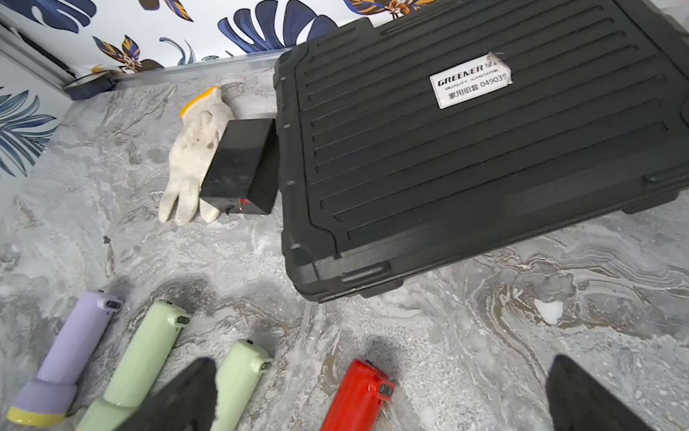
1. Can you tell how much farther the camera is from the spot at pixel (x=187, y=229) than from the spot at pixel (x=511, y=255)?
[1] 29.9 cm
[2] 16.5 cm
2
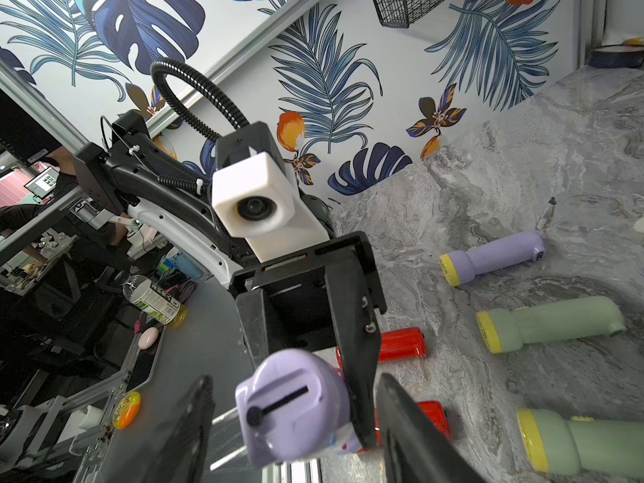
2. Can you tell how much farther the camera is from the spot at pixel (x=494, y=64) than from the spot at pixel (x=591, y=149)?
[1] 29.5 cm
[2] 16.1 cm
2
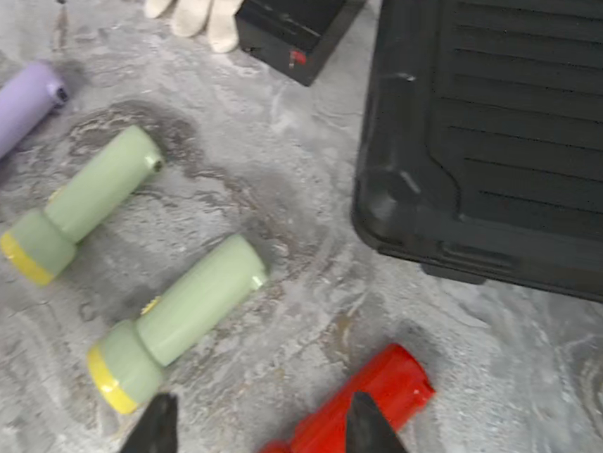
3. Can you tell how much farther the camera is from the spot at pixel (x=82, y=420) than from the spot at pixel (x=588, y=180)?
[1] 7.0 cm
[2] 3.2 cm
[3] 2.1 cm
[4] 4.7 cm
4
